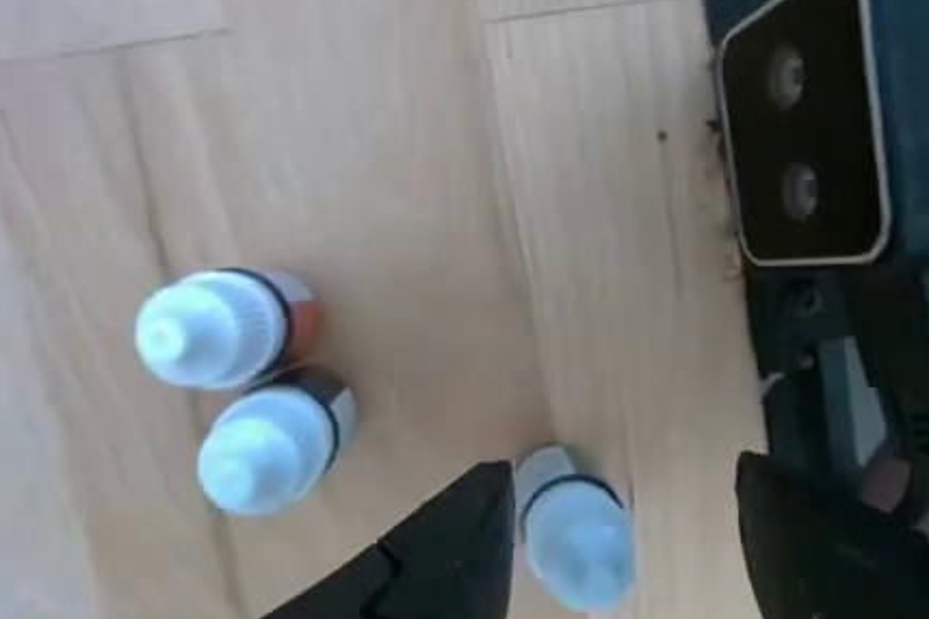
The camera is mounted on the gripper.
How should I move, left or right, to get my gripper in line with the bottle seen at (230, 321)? left
